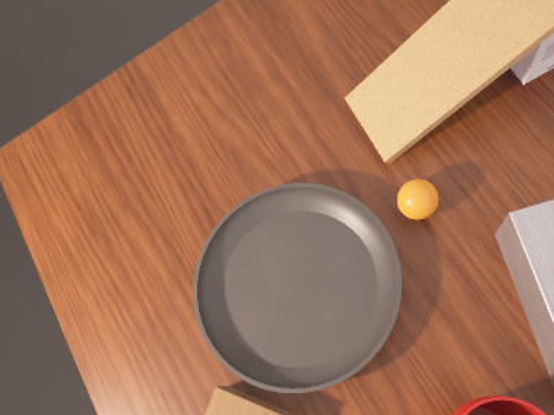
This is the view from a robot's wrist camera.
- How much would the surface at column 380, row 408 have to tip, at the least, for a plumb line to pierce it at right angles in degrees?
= 0
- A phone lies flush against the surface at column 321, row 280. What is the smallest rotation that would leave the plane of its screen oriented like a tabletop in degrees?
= 0
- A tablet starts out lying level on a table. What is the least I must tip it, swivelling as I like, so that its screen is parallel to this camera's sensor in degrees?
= 24
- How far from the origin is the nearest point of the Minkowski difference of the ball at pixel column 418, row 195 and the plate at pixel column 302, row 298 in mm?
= 17
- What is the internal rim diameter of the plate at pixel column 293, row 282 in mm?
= 147
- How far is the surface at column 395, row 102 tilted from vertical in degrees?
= 64
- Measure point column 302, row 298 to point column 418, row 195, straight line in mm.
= 111
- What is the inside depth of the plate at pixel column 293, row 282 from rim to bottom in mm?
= 15
